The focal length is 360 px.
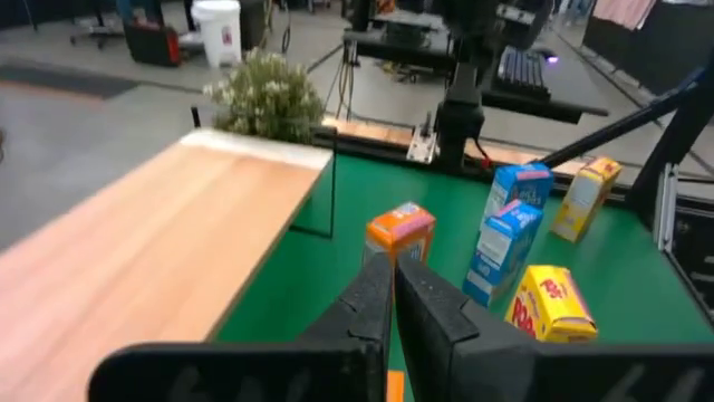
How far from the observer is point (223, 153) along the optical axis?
44.5 cm

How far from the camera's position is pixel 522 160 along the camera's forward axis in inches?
30.93

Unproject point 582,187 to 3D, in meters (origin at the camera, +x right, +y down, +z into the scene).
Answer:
(0.333, -0.026, 0.537)

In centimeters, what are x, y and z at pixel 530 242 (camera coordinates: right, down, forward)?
(21.1, 4.8, 44.7)

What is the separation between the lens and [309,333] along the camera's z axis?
0.199 feet

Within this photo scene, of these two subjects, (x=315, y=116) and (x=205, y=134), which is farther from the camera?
(x=315, y=116)

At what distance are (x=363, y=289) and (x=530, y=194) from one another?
19.75 inches

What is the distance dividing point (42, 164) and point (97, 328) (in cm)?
251.3

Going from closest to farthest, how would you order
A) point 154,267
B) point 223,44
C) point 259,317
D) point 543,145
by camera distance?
point 154,267 → point 259,317 → point 543,145 → point 223,44

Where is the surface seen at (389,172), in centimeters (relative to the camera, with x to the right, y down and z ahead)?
(5.9, -6.3, 72.2)

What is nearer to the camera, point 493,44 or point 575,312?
point 575,312

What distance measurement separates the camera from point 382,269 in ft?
0.297

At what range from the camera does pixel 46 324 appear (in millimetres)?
241

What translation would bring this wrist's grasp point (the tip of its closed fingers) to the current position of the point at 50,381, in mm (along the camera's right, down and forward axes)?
(-193, 85, 102)

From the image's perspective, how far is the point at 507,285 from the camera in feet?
1.541

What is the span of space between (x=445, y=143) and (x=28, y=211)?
2103 mm

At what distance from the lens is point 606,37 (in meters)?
4.855

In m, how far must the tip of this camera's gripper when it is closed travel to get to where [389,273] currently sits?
0.021

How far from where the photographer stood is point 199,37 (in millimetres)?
3874

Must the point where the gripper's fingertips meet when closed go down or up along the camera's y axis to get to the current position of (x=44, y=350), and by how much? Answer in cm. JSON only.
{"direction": "down", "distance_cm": 7.3}

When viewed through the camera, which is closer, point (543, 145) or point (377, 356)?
point (377, 356)

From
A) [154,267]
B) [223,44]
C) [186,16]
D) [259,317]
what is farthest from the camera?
[186,16]

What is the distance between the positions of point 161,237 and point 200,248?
0.040 meters

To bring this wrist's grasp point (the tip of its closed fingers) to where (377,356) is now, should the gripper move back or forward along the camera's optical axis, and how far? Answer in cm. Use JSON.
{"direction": "back", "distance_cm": 6.4}

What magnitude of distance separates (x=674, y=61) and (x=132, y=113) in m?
5.063

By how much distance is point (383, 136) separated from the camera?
0.841 meters

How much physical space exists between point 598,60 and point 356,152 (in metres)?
5.653
